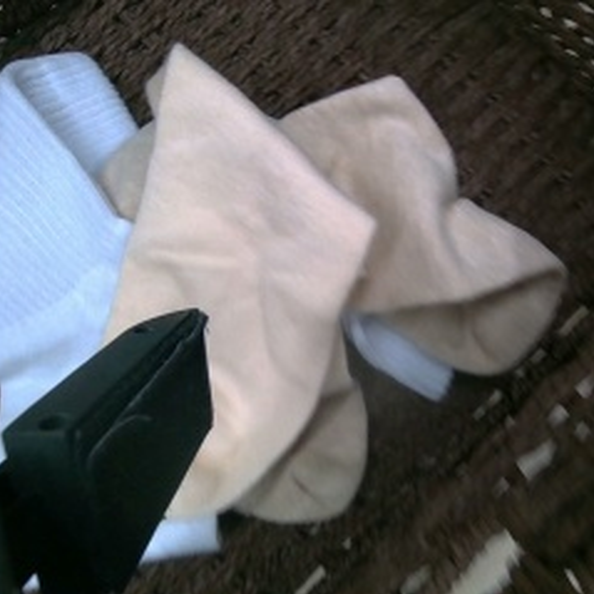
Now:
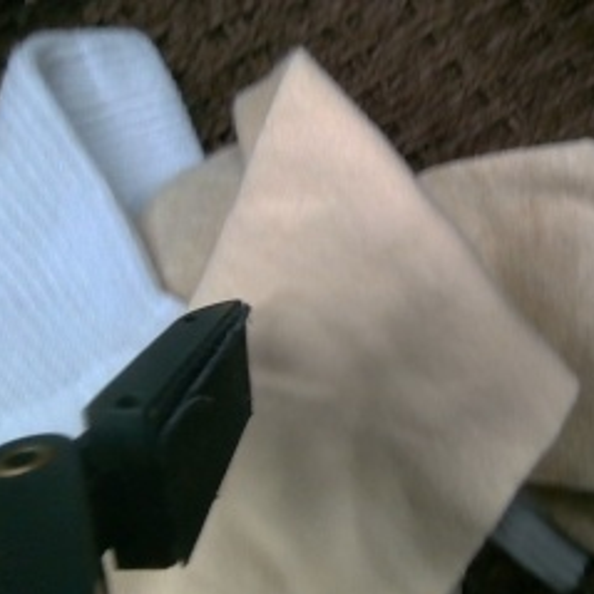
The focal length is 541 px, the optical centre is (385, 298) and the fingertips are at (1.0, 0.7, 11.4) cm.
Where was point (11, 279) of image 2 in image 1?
[18, 225]
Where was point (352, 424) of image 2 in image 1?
[251, 280]
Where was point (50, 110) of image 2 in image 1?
[28, 111]
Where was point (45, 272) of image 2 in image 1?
[40, 217]
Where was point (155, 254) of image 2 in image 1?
[111, 197]
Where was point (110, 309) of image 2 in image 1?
[86, 237]
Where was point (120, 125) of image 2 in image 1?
[77, 117]
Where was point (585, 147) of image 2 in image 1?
[388, 80]
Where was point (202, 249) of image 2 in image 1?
[140, 185]
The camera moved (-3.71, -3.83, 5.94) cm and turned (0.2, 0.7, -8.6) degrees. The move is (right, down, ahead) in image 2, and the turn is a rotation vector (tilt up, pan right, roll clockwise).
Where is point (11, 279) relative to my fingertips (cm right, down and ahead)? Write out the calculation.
In image 1: (18, 225)
Lens distortion: small
With the camera's turn undone = (18, 225) rotated by (-0.2, -0.7, 8.6) degrees = (24, 171)
Shift in y = 171 − 279 = -108 px
Pixels from centre = 171 − 298 = -127 px
Depth = (focal length × move down − pixels from centre × move ahead) ÷ shift = (541 × (-3.83) − (-127) × 5.94) ÷ (-108) = (-2072.03 − (-754.38)) ÷ (-108) = -1317.65 ÷ (-108) = 12.2 cm
Right of the camera = (x − centre x) × depth ÷ focal length = (11 − 385) × 12.2 ÷ 541 = -8.4 cm
Down from the camera = (y − centre y) × depth ÷ focal length = (279 − 298) × 12.2 ÷ 541 = -0.4 cm
Offset = (right, down, depth) − fingertips = (-8.4, -0.4, 12.2) − (1.0, 0.7, 11.4) = (-9.4, -1.1, 0.8) cm
If I closed now, would that point be between the fingertips? no
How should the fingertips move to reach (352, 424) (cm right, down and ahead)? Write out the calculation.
In image 1: (251, 280)
Lens distortion: small
With the camera's turn undone = (251, 280) rotated by (-0.2, -0.7, 8.6) degrees = (248, 261)
Shift in y = 261 − 424 = -163 px
Pixels from centre = 261 − 298 = -37 px
Depth = (focal length × move down − pixels from centre × move ahead) ÷ shift = (541 × (-3.83) − (-37) × 5.94) ÷ (-163) = (-2072.03 − (-219.78)) ÷ (-163) = -1852.25 ÷ (-163) = 11.4 cm
Right of the camera = (x − centre x) × depth ÷ focal length = (352 − 385) × 11.4 ÷ 541 = -0.7 cm
Down from the camera = (y − centre y) × depth ÷ focal length = (424 − 298) × 11.4 ÷ 541 = 2.7 cm
Offset = (right, down, depth) − fingertips = (-0.7, 2.7, 11.4) − (1.0, 0.7, 11.4) = (-1.7, 2.0, 0.0) cm
If I closed now, would that point be between the fingertips? maybe
